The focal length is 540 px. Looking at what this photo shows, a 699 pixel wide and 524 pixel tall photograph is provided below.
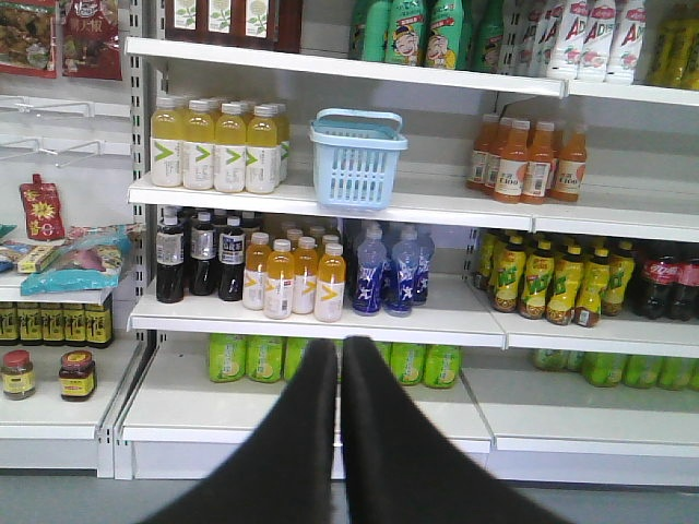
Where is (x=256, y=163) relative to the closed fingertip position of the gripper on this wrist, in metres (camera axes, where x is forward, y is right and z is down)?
(0.943, -0.157, -0.183)

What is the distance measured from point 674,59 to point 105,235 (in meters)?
1.422

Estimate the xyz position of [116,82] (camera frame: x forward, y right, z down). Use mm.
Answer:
(1364, -551, -398)

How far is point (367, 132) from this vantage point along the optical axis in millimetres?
1047

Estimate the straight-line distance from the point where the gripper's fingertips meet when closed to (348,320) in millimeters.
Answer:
1091

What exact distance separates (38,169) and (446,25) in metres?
1.072

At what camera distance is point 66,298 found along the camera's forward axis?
118.3 cm

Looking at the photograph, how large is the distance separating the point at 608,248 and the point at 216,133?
3.110ft

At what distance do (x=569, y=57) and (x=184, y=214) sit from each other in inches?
33.69

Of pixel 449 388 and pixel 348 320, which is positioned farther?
pixel 449 388

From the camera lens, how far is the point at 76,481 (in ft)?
4.223

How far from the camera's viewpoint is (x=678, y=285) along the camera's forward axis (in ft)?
4.287

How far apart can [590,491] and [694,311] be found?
21.13 inches

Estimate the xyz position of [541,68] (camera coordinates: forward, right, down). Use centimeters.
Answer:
(110.5, 41.9, -35.2)

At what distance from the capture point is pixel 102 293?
46.72 inches

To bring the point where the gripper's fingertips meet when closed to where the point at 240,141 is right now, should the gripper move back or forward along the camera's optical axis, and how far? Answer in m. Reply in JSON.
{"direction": "forward", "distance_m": 0.932}

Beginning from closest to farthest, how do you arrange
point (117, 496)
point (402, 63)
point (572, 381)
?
point (402, 63) → point (117, 496) → point (572, 381)

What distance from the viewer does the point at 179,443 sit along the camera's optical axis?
1.286 metres

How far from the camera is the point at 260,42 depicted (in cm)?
104.3

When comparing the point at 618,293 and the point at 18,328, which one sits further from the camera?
the point at 18,328

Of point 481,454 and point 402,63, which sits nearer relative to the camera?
point 402,63

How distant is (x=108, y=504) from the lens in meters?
1.228

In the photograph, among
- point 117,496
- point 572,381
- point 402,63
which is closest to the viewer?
point 402,63

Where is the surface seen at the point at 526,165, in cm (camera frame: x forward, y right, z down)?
(118.0, 41.7, -16.4)

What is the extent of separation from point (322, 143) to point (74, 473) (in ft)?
3.290

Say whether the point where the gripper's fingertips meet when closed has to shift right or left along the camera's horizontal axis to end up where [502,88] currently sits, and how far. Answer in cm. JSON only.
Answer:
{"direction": "right", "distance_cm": 31.5}

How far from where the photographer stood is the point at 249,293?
1183 mm
